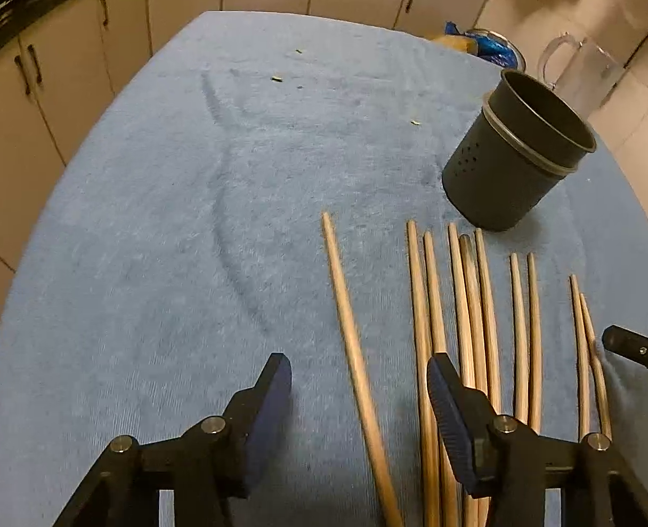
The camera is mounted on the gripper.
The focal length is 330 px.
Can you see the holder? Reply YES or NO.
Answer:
YES.
